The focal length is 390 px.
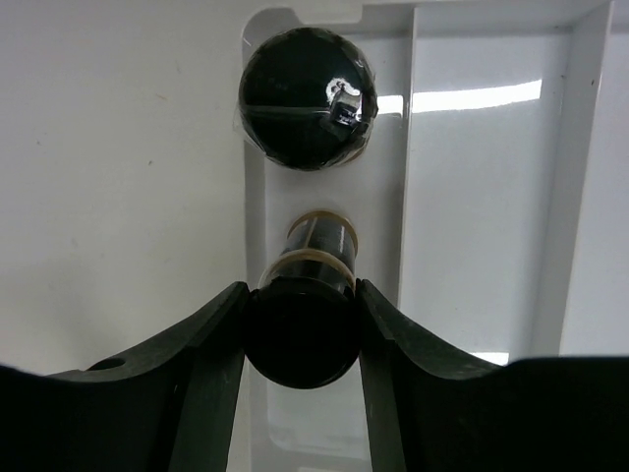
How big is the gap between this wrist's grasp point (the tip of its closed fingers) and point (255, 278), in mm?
96

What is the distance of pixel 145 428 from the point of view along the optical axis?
0.062 metres

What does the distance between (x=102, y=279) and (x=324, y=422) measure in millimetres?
173

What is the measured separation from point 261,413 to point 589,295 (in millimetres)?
211

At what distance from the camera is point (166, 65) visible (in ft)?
0.725

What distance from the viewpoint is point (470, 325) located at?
0.738ft

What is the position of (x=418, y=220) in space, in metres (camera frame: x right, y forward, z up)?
(0.057, 0.218, 0.010)

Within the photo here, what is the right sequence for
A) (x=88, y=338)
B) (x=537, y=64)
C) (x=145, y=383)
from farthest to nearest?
(x=88, y=338)
(x=537, y=64)
(x=145, y=383)

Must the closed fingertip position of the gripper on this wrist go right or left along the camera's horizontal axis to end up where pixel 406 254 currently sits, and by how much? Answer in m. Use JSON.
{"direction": "right", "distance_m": 0.057}

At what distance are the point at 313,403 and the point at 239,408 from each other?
5.1 centimetres

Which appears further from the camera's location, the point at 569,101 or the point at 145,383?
the point at 569,101

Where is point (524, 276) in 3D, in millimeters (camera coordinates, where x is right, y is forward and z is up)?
(116, 216, -21)

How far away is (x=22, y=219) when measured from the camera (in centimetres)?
25.2

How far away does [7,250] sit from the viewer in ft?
0.847

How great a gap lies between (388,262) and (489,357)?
83 mm

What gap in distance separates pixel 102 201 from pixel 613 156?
29.2 cm

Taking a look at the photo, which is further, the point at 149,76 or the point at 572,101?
the point at 149,76

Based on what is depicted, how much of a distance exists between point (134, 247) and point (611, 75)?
0.926ft

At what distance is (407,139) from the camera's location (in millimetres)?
209

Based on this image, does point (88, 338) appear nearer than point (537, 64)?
No

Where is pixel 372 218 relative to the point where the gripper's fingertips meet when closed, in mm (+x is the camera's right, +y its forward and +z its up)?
(37, 72, 31)

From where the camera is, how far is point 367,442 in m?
0.250

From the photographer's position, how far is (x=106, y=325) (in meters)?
0.260

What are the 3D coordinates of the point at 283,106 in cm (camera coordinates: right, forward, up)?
(-0.9, 11.2, 3.8)

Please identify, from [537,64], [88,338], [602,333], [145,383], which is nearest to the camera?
[145,383]

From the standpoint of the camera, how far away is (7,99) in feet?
0.778

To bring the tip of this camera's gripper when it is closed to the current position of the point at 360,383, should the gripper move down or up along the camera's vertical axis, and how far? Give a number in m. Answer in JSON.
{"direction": "down", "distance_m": 0.071}
